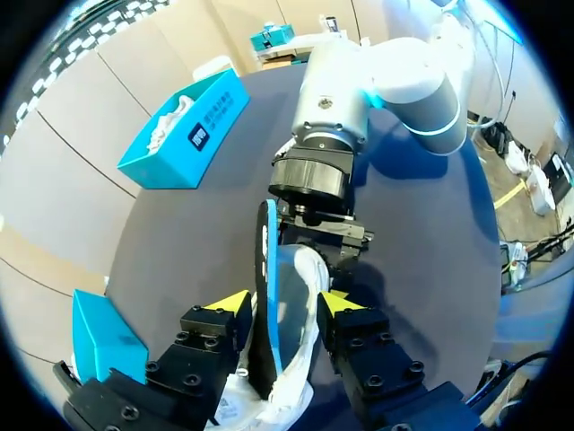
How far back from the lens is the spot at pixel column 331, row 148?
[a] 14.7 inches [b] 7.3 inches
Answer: b
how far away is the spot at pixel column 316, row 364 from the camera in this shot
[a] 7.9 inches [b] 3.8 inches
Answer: a
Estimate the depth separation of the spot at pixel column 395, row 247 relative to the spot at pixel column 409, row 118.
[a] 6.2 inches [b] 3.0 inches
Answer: b
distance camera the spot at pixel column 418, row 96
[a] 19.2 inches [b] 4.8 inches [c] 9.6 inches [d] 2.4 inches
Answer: b
